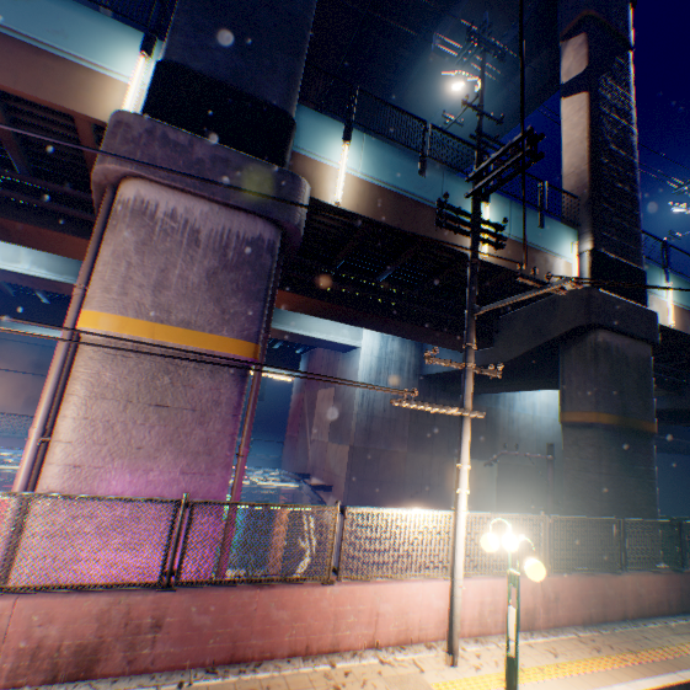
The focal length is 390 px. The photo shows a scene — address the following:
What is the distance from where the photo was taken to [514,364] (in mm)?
15666

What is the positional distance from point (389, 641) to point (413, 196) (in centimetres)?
1074

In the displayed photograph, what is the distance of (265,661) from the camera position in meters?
6.07

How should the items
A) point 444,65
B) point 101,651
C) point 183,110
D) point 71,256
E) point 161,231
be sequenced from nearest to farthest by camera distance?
point 101,651, point 161,231, point 183,110, point 71,256, point 444,65

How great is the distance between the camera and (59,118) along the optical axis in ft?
30.0

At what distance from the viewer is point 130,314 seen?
7580mm

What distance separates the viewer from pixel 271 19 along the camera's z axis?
983 cm

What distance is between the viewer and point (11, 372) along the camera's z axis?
41.2 meters

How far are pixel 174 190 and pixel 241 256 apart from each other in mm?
1852

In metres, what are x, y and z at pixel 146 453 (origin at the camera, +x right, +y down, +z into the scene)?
(-3.58, 1.96, 7.39)

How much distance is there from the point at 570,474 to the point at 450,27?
21.8 m

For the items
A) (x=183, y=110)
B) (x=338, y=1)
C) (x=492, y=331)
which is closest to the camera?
(x=183, y=110)

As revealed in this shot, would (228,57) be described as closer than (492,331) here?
Yes

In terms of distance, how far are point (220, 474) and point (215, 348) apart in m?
2.45

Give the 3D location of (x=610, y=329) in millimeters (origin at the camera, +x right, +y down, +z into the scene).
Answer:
(9020, -546, 12899)

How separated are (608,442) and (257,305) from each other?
11.6m

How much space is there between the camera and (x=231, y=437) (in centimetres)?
802

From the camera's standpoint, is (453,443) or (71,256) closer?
(71,256)

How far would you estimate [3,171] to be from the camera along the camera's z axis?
34.3ft

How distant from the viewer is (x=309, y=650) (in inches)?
250

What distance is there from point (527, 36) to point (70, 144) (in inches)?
928

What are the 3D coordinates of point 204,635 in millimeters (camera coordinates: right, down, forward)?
(-2006, 4178, 5855)

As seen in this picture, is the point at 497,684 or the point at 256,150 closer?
the point at 497,684
